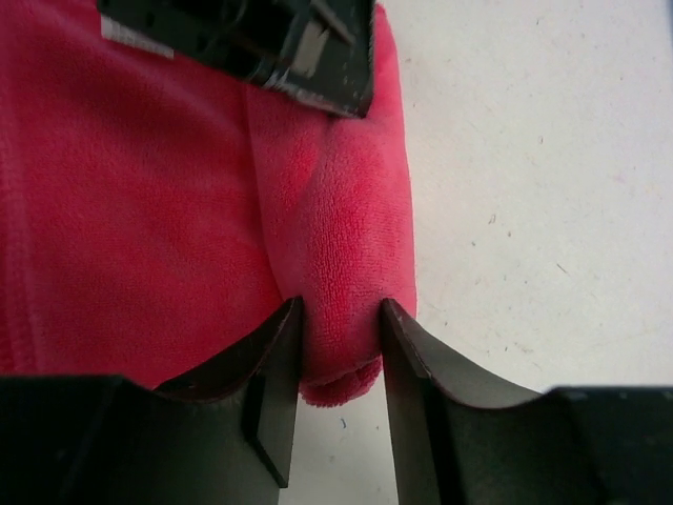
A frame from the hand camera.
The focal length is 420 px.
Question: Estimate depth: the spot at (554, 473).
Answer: 37 mm

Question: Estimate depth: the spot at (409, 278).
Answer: 161 mm

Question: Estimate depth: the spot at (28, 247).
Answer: 145 mm

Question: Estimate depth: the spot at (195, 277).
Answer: 167 mm

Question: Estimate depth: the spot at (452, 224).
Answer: 232 mm

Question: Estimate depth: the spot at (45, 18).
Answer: 148 mm

